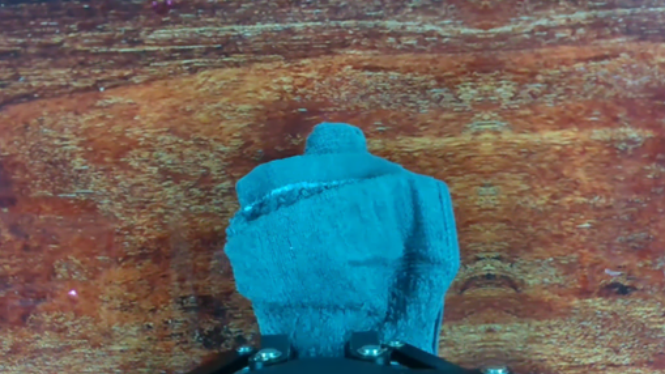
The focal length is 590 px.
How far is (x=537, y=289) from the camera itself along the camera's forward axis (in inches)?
13.76

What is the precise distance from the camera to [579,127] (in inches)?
13.50

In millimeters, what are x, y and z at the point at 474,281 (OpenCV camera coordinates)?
(84, 56, 348)

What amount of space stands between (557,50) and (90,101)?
0.871 ft

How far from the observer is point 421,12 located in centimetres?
33.5

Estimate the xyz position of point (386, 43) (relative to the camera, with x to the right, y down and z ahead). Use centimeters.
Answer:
(3.0, -8.1, 33.6)

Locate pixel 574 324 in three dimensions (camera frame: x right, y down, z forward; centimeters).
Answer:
(14.3, 8.2, 35.2)

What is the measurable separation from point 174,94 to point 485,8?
0.182 m

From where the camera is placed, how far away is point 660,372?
1.167 ft

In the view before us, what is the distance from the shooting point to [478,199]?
345mm

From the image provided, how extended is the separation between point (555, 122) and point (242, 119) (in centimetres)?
18.0

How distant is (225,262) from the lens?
34.3 cm

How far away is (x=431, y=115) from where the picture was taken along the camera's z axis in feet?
1.115

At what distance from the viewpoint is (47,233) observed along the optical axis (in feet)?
1.108

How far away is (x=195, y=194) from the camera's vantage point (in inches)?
13.34

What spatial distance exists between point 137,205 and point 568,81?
0.257m

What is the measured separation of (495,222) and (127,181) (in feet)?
0.703

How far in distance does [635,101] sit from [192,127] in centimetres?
25.4
